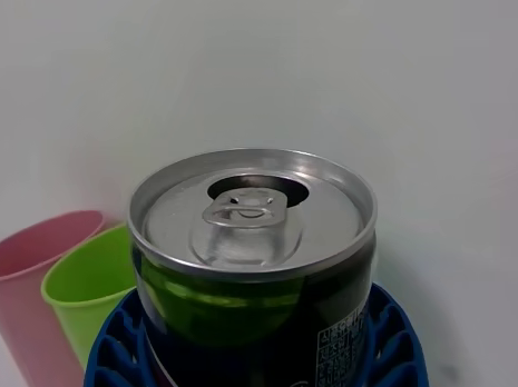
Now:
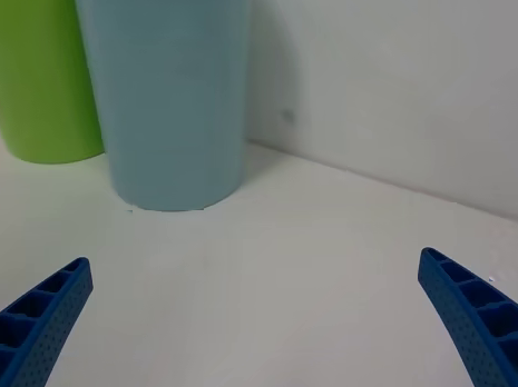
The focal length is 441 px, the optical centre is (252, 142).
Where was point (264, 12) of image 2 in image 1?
[387, 263]
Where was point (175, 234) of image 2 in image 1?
out of view
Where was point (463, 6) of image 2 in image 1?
out of view
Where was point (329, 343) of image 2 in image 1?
out of view
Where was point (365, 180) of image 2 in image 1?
out of view
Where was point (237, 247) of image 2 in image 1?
out of view
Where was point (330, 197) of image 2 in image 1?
out of view
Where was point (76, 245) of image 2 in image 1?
out of view
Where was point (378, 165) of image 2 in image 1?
out of view
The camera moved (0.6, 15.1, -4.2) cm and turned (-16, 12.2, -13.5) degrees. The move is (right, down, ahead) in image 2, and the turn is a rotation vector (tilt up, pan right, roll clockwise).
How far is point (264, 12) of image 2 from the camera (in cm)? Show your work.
Same point in image 1: (387, 263)
Lens distortion: small
Without the rotation = (387, 263) rotated by (16, -12.2, 13.5) degrees = (271, 151)
Disparity in y = 151 - 12 = 139 px
Pixels from centre = 151 - 142 = 9 px
Depth = (focal length · move down - pixels from centre · move ahead) / disparity = (441 · 15.1 - 9 · (-4.2)) / 139 = (6659.1 - (-37.8)) / 139 = 6696.9 / 139 = 48.2 cm
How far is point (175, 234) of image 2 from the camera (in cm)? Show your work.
Same point in image 1: out of view, so can't triangulate
Depth by eye ≈ 41.1 cm
